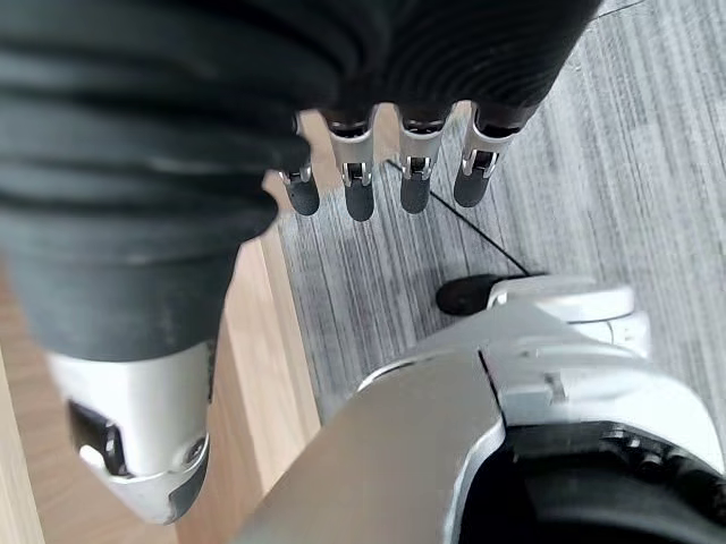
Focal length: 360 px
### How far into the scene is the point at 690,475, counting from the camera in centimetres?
~9.2 centimeters.

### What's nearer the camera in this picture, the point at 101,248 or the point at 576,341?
The point at 101,248.

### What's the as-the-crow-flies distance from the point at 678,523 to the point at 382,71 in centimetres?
~12.0 centimeters.

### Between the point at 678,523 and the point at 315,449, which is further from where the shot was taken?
The point at 315,449.

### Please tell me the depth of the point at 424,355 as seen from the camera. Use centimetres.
~14.2 centimeters.

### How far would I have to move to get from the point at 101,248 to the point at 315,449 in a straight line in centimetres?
~9.5 centimeters.

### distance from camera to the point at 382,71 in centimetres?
~6.4 centimeters.

